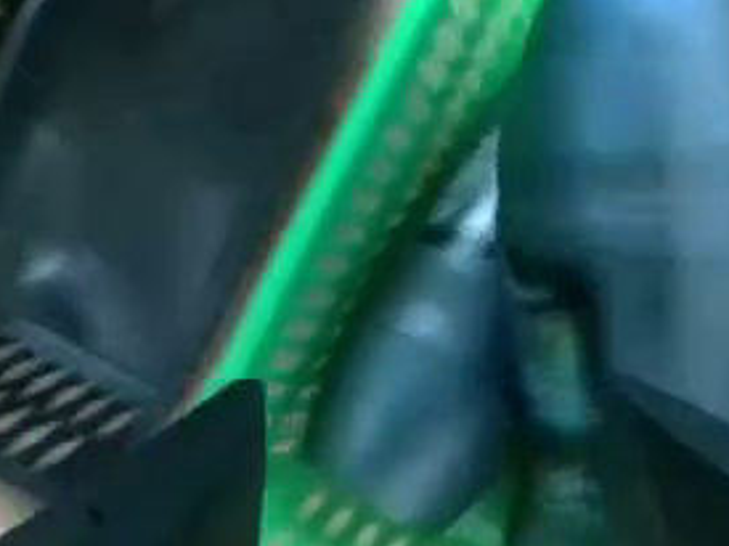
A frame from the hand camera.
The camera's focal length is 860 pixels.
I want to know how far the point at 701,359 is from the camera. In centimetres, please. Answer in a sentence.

From where the picture was taken, the point at 701,359 is about 12.4cm away.

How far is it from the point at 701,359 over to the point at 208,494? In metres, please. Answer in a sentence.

A straight line from the point at 701,359 to the point at 208,494 would be 0.078m long.

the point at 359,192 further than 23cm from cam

No

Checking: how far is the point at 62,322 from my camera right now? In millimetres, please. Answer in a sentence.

Relative to the camera, the point at 62,322 sits at a depth of 219mm.

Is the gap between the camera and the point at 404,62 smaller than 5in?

No

